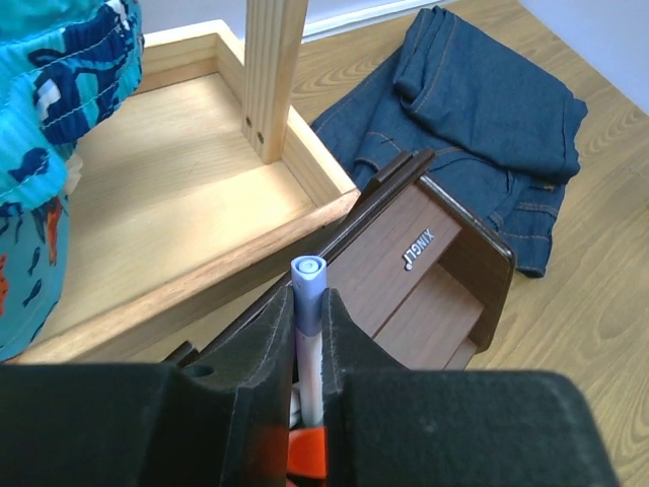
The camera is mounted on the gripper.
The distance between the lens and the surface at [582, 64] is 0.592m.
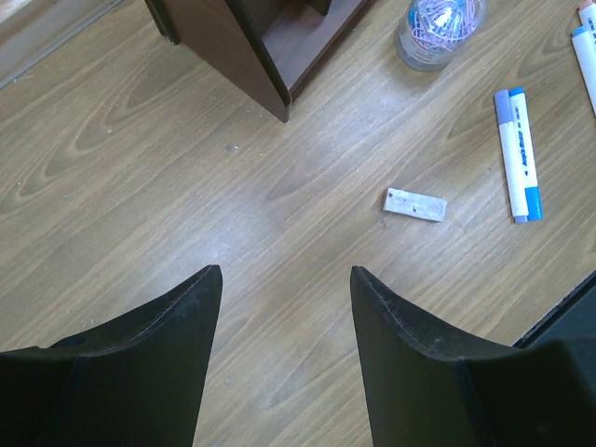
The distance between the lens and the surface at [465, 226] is 0.334m.
